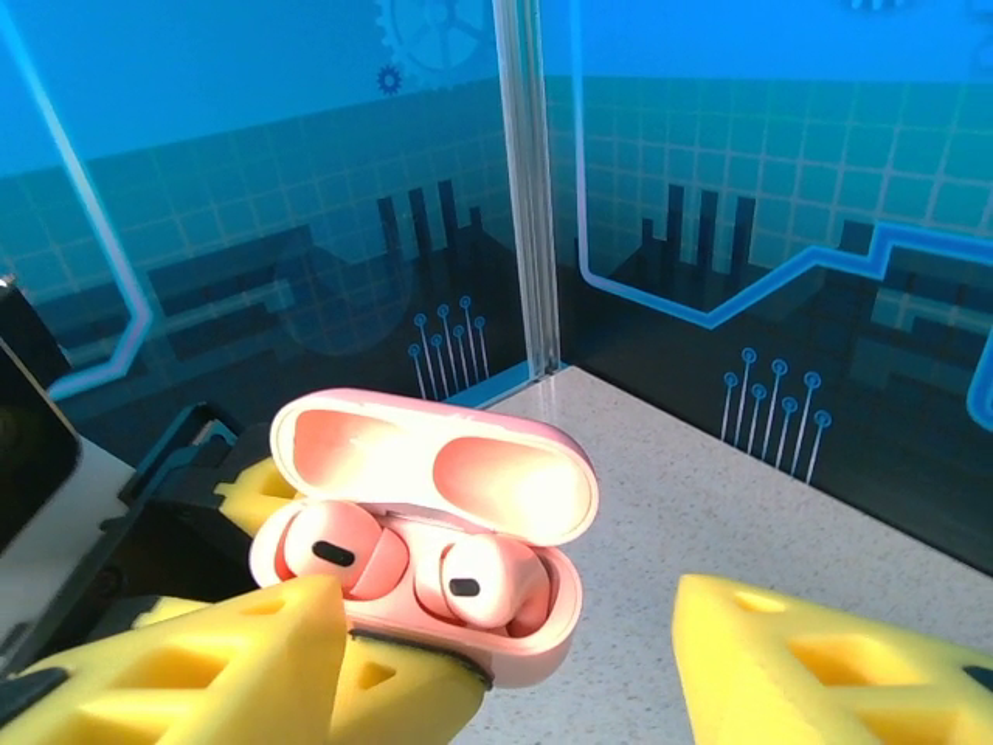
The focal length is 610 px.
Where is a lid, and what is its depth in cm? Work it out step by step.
Pixel: (408, 457)
Endpoints: (271, 427), (598, 496)
Span in pixels = √((598 − 271)² + (496 − 427)²) = 334 px
Actual span ≈ 6.0 cm
Depth = focal length × actual span / span in pixels = 610 × 6.0 / 334 = 11.0 cm
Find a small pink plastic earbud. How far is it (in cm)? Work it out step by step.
Pixel: (335, 539)
Endpoints: (289, 525), (403, 572)
Span in pixels = √((403 − 289)² + (572 − 525)²) = 123 px
Actual span ≈ 2.1 cm
Depth = focal length × actual span / span in pixels = 610 × 2.1 / 123 = 10.4 cm
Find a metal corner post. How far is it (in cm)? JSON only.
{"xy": [518, 30], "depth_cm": 73.2}
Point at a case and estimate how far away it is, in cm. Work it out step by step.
Pixel: (442, 472)
Endpoints: (404, 639), (446, 405)
Span in pixels = √((446 − 404)² + (639 − 405)²) = 238 px
Actual span ≈ 4.0 cm
Depth = focal length × actual span / span in pixels = 610 × 4.0 / 238 = 10.3 cm
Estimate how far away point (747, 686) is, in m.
0.067
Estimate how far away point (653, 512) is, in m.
0.655
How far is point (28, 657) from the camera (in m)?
0.107
